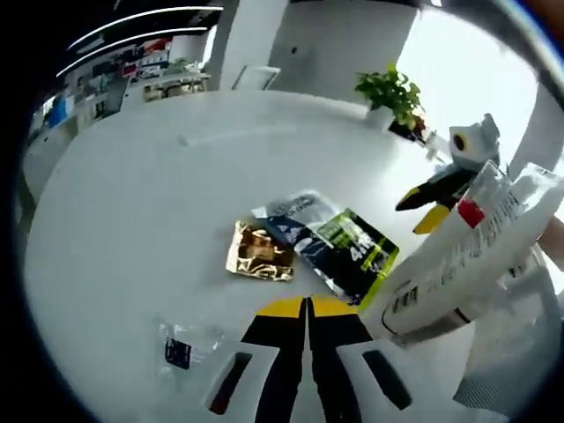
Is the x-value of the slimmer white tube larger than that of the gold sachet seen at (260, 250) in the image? yes
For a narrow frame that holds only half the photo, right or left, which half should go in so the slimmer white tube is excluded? left
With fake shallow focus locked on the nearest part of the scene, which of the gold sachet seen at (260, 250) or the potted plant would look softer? the potted plant
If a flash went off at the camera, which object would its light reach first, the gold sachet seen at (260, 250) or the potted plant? the gold sachet
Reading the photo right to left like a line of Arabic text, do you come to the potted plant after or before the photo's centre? before
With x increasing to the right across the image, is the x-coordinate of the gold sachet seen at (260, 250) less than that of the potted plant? yes
